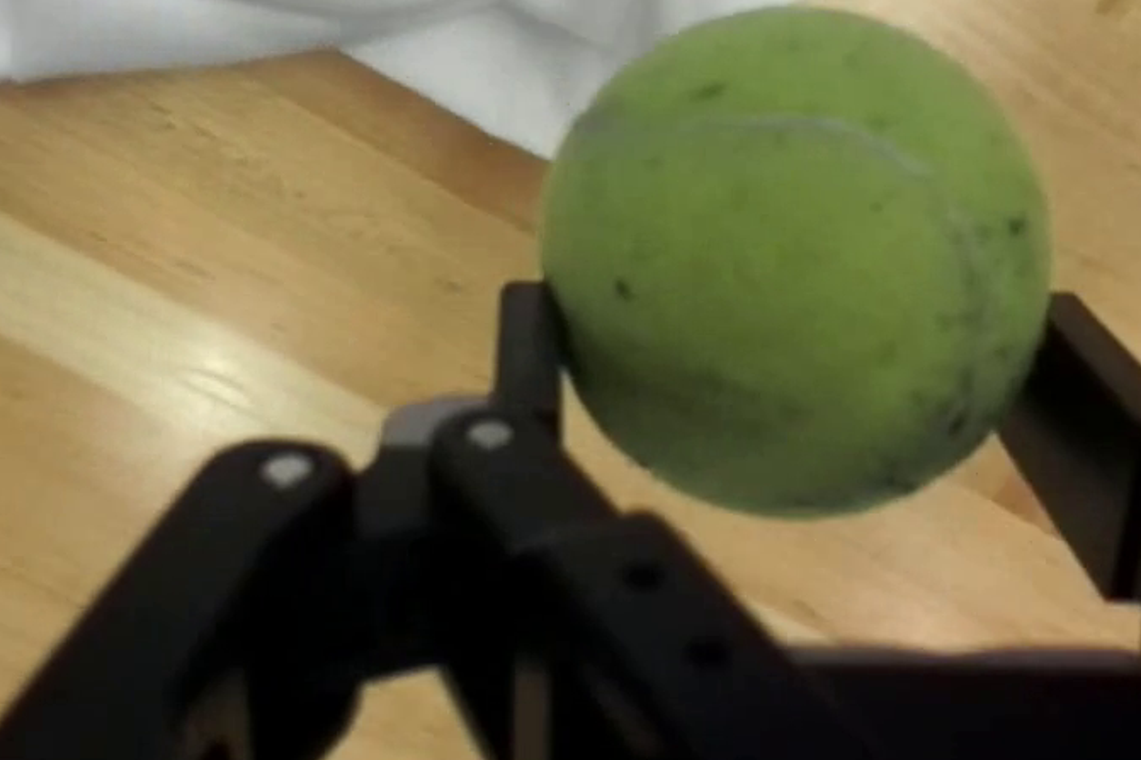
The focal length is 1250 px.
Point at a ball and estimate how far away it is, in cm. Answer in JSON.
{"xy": [794, 262], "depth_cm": 14.2}
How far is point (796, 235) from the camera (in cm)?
14.2
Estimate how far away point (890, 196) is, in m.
0.140
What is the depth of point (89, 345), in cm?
27.3
